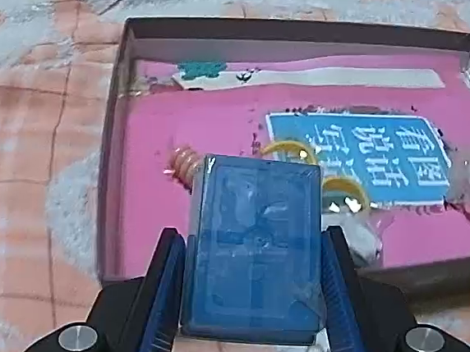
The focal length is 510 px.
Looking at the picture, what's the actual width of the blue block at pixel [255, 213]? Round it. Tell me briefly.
Somewhere near 3 centimetres.
